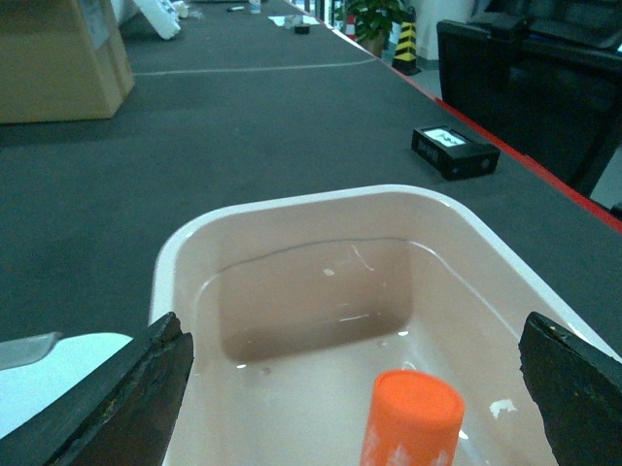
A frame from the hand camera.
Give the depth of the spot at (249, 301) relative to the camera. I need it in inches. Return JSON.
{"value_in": 13.6}
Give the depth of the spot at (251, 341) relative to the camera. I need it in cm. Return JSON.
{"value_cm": 36.1}
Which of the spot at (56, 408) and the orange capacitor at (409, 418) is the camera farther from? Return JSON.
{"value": "orange capacitor at (409, 418)"}
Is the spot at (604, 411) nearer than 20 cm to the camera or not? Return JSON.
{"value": true}
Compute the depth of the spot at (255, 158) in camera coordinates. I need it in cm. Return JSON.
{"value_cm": 72.0}
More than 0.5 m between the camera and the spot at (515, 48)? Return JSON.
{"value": true}
